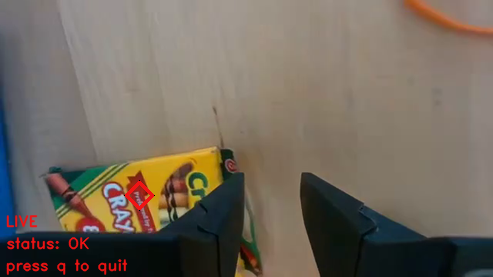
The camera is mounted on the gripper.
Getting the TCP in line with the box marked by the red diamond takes 0.066 m to the left and 0.015 m down.
